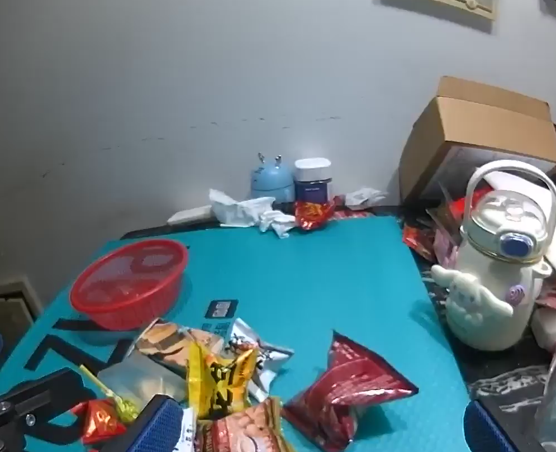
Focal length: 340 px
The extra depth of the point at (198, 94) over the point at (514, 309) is 39.2 cm.
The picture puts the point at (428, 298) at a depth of 37.8 cm.
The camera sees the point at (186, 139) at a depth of 68.5 cm.
